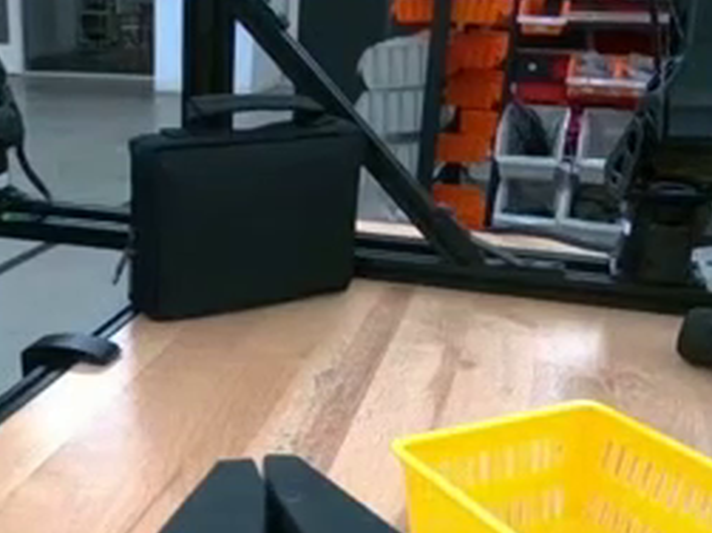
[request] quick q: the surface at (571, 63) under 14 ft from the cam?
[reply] Yes
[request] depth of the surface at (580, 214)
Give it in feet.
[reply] Close to 8.2 ft.
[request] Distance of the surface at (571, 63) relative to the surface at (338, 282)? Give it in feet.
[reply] Best guess: 6.2 ft.
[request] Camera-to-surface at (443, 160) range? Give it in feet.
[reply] About 8.9 ft from the camera.
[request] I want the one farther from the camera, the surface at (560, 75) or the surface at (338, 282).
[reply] It would be the surface at (560, 75).
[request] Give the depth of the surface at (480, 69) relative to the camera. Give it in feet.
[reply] That's 8.6 ft.
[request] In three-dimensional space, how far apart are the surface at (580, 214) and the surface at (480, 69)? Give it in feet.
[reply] Approximately 1.5 ft.
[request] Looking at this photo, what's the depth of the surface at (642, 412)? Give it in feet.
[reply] 2.0 ft or so.
